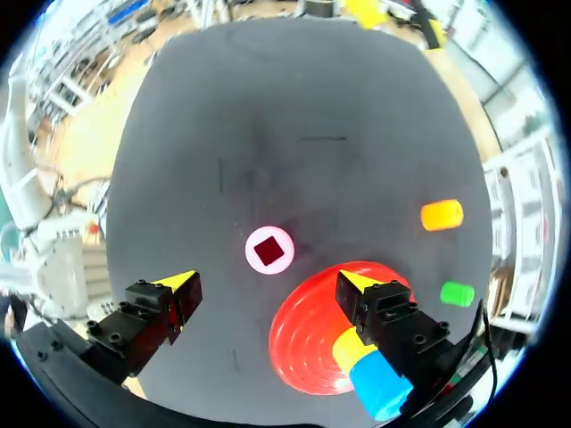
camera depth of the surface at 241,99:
20.6 centimeters.
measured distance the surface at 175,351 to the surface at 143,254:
13.5 centimeters.
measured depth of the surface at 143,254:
18.4 centimeters.
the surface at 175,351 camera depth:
16.6 centimeters.
